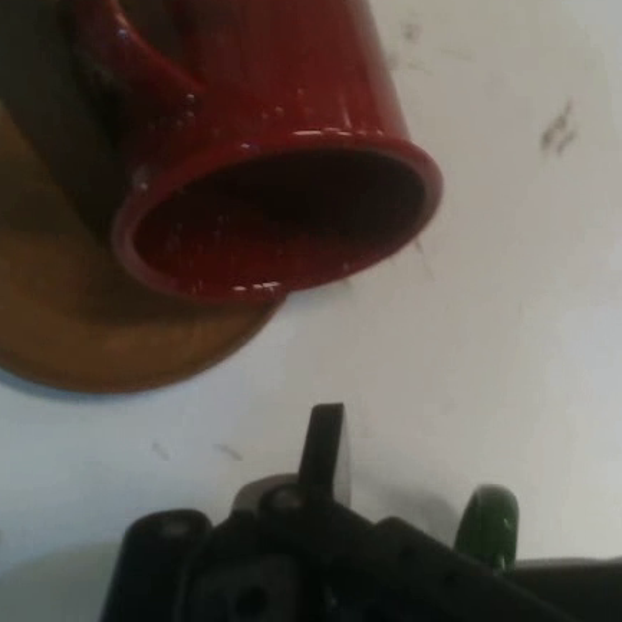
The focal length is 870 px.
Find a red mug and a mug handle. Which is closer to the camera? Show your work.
Red mug: pixel (280, 177), depth ≈ 32.1 cm
Mug handle: pixel (108, 39), depth ≈ 21.0 cm
Comparison: 21.0 < 32.1
Closer: mug handle
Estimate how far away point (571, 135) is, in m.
0.380
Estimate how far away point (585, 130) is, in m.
0.382
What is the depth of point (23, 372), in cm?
32.1
